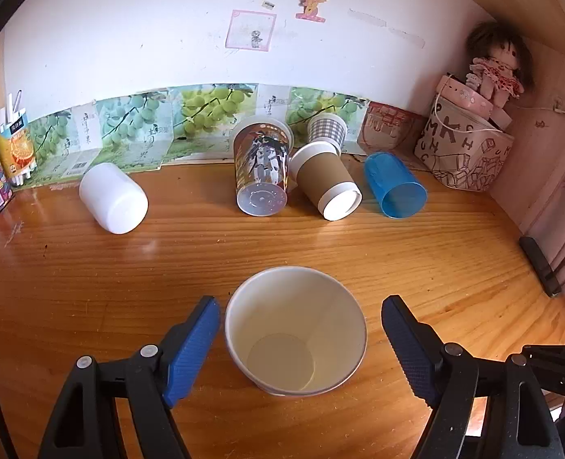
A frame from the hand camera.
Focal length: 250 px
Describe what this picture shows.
A black gripper with blue pads is open around a white cup on a wooden tabletop, with more cups lying behind it and a doll sitting on boxes at the right.

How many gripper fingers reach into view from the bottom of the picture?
Two gripper fingers are in view.

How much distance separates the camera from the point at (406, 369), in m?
0.077 m

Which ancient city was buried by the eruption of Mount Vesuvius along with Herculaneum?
Pompeii

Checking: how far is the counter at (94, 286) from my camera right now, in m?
0.191 m

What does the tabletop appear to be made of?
It appears to be made of wood.

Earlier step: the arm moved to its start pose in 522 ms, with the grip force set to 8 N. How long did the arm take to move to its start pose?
It took 522 ms.

